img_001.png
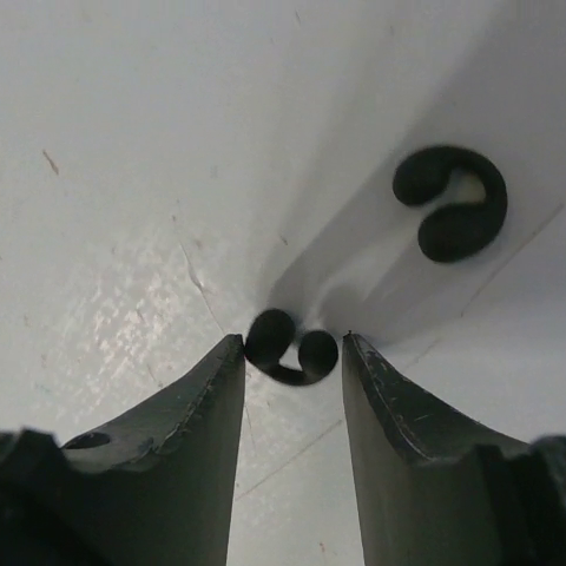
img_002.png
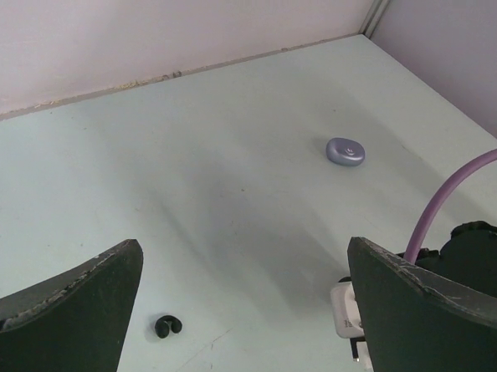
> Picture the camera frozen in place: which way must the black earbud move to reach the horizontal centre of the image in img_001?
left
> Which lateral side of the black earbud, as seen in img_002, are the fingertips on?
right
